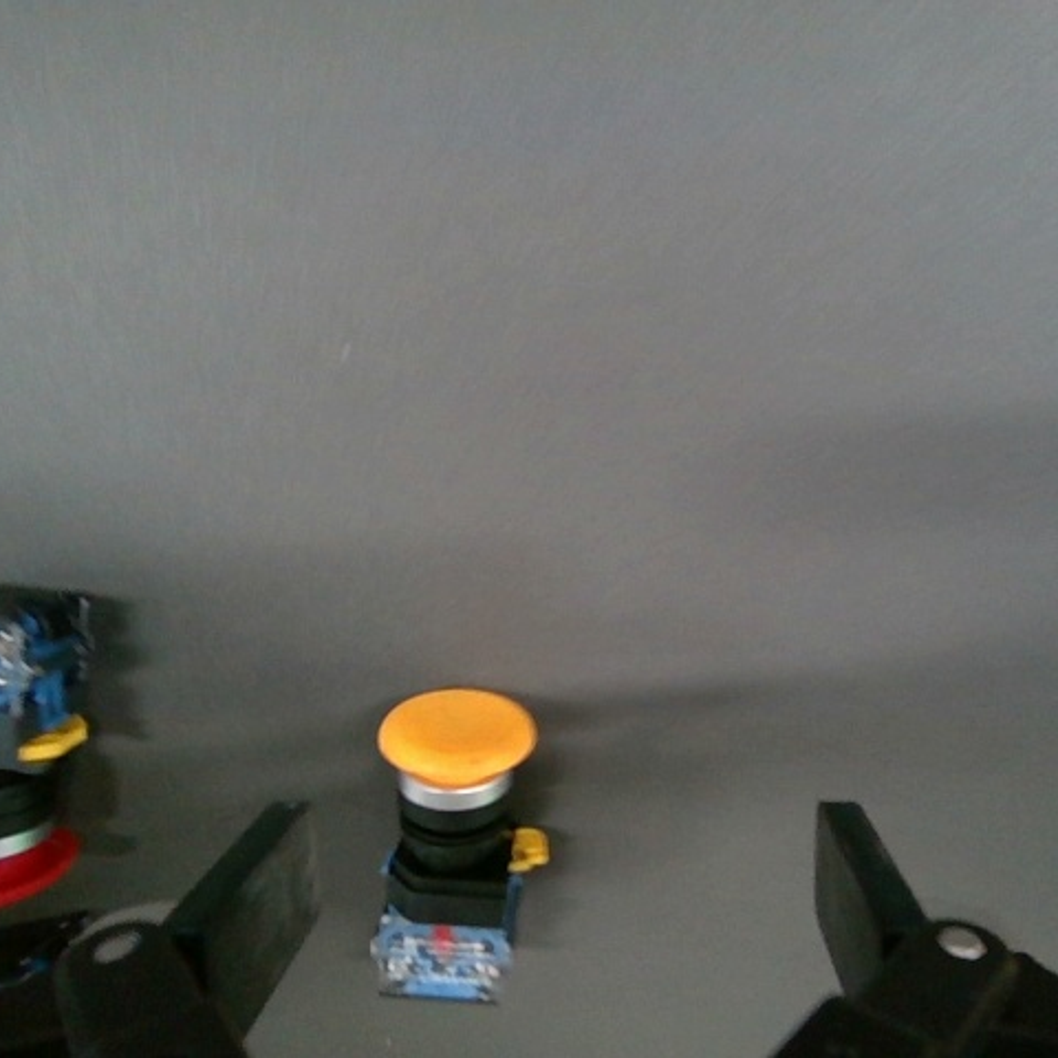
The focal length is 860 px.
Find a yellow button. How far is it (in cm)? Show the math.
Position in the image: (459, 737)
Edge pixels: (380, 738), (536, 738)
Apparent size = 536 − 380 = 156 px
True size ≈ 4.0 cm
Distance from the camera = focal length × true size ÷ apparent size = 860 × 4.0 ÷ 156 = 22.1 cm
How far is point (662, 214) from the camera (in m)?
0.210
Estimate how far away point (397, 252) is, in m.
0.212
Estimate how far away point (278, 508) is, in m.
0.226
